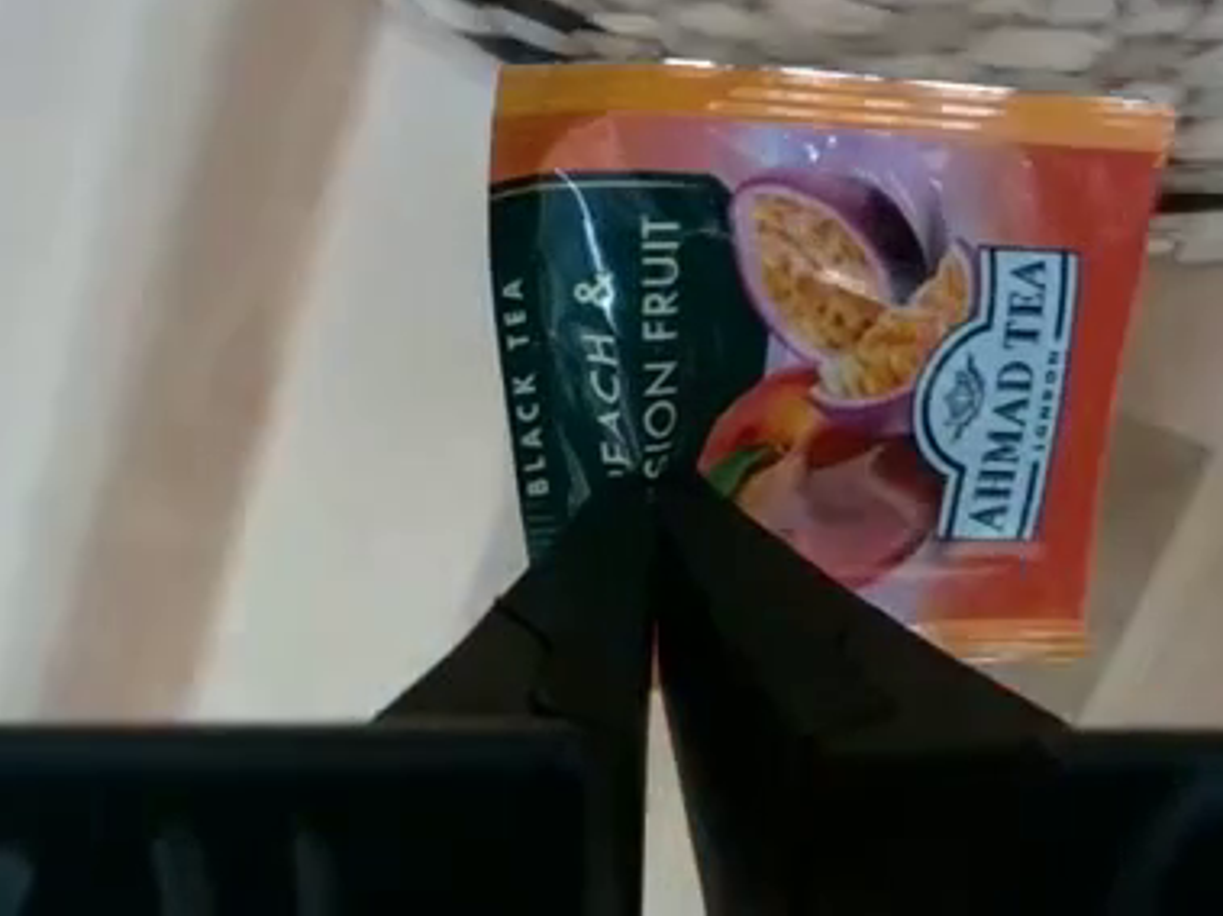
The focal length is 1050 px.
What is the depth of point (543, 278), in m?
0.105
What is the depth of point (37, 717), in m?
0.207
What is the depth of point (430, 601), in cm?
17.4
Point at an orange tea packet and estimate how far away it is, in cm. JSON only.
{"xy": [818, 256], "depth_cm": 10.7}
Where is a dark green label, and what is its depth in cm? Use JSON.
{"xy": [630, 330], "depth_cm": 10.6}
